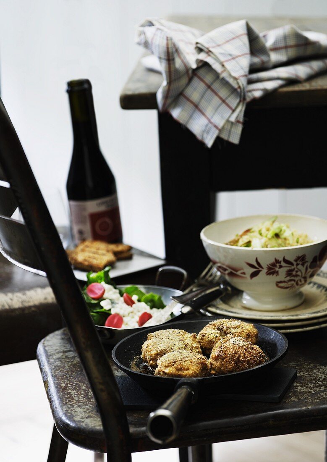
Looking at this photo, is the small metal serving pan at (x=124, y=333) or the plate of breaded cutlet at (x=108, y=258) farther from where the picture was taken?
plate of breaded cutlet
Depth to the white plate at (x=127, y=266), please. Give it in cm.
127.3
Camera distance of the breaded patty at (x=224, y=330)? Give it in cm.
89.6
